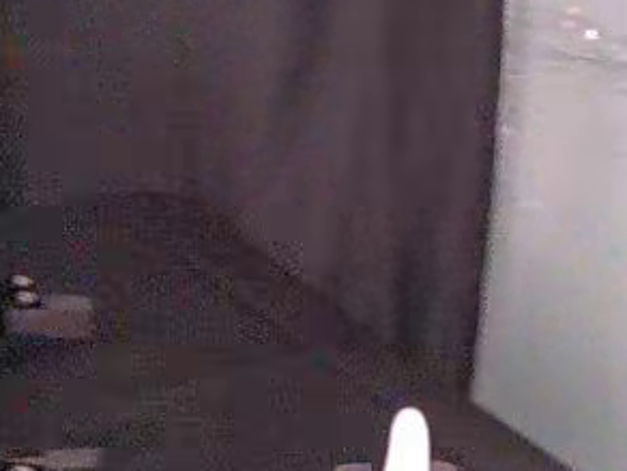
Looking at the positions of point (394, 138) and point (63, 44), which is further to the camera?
point (394, 138)

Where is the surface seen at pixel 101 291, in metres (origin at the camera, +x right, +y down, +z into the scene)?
(-0.163, 0.042, 0.662)

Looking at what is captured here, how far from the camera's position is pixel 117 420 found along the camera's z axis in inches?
20.13

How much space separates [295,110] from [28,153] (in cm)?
26.0

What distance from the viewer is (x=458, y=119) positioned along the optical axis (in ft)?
2.739

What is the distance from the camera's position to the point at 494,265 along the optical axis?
0.922m

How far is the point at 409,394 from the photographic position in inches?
21.06

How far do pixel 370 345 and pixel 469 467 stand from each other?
0.456 ft

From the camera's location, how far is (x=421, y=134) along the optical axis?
857mm

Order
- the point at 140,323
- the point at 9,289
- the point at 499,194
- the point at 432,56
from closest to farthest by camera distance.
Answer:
the point at 9,289 < the point at 140,323 < the point at 432,56 < the point at 499,194

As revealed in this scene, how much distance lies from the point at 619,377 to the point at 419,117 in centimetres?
31.8

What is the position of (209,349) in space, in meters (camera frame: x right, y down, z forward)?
(-0.070, 0.077, 0.587)

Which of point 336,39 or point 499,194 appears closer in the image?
point 336,39

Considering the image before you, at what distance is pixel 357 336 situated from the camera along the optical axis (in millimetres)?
602

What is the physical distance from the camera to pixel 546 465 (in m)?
0.473

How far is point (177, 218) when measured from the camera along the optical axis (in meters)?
0.809

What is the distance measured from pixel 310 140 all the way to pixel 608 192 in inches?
11.71

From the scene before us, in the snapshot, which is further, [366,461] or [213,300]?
[213,300]

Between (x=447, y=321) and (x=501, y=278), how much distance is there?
75 millimetres

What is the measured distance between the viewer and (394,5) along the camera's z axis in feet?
2.678

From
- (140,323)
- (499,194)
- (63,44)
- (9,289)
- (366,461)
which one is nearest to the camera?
(9,289)

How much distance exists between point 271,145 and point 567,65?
0.302 meters

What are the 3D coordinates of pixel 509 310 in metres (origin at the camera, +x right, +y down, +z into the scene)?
(0.213, 0.080, 0.918)
